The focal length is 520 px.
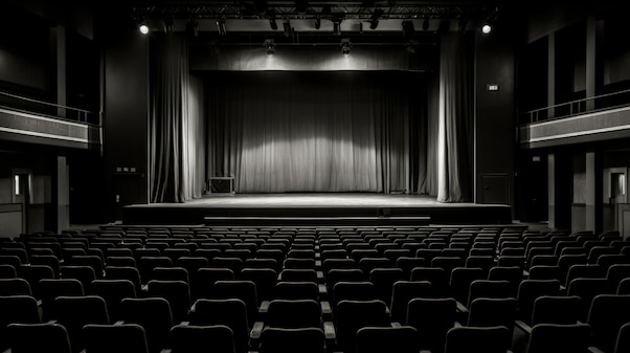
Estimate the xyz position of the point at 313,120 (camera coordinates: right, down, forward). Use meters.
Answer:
(-0.07, -2.44, 22.90)

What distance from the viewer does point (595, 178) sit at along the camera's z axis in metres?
14.7

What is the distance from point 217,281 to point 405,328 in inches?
93.6

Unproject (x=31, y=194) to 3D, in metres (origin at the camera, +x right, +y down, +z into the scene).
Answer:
(-8.97, 0.56, 16.60)

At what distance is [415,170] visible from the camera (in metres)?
22.6

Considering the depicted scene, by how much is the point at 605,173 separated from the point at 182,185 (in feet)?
44.1

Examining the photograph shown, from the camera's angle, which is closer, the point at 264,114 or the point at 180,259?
the point at 180,259

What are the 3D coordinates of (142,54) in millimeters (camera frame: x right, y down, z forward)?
(-5607, -3954, 17038)

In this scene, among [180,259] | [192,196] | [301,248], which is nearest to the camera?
[180,259]

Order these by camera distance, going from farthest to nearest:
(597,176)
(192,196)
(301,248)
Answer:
(192,196), (597,176), (301,248)

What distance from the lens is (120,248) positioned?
7039 millimetres

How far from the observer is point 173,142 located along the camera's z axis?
17714 millimetres

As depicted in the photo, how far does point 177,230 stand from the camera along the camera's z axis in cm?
1045

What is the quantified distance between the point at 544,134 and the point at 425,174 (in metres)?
6.99

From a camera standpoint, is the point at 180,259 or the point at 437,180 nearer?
the point at 180,259

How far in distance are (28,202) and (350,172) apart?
40.5 feet

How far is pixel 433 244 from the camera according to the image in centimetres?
751

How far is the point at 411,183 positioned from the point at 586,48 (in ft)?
29.7

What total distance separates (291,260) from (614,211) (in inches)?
519

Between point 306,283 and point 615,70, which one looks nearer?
point 306,283

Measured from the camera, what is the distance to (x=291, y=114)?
22.8 m

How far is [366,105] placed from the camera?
22708mm

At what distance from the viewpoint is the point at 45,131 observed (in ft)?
46.2
